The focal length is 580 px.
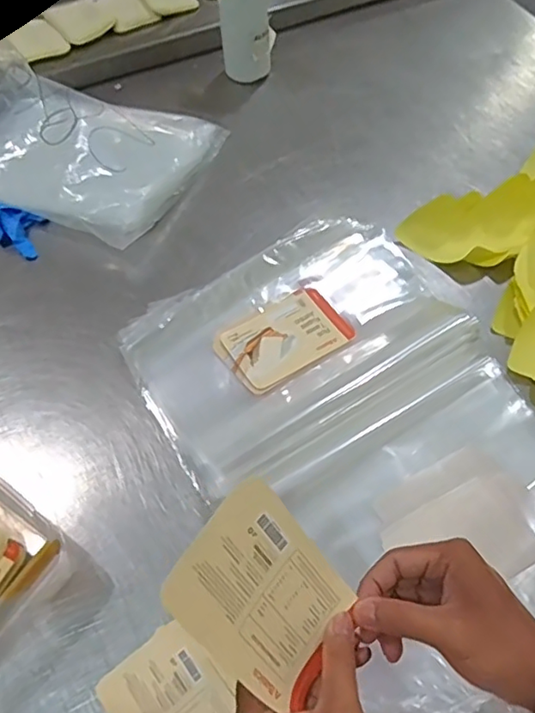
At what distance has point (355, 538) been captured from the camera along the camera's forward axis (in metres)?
0.523

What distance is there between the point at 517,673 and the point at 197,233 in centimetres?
60.1

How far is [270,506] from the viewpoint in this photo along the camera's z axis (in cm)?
32.8

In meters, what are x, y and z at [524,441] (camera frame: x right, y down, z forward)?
(0.261, 0.086, 0.573)

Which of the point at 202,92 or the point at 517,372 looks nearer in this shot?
the point at 517,372

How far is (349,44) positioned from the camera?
0.944 metres

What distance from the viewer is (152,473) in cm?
57.3

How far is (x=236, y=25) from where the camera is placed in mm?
850

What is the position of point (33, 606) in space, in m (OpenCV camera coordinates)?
(-0.200, 0.215, 0.503)

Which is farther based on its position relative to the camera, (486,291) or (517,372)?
(486,291)

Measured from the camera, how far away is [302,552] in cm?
34.0

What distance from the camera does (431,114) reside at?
847 mm

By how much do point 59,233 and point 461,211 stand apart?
1.660 ft

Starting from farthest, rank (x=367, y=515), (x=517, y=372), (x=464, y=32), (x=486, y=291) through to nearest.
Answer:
1. (x=464, y=32)
2. (x=486, y=291)
3. (x=517, y=372)
4. (x=367, y=515)

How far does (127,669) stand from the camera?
1.558 ft

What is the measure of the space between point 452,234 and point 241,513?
52.7 cm

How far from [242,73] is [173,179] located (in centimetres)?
26.1

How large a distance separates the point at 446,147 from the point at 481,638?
70.0cm

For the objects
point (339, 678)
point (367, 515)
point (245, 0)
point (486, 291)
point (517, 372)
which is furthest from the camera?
point (245, 0)

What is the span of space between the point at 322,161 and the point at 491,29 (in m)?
0.438

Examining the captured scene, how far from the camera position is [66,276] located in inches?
28.33

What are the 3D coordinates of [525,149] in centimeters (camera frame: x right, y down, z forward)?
(37.6, -30.1, 82.6)

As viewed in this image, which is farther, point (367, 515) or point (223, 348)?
point (223, 348)
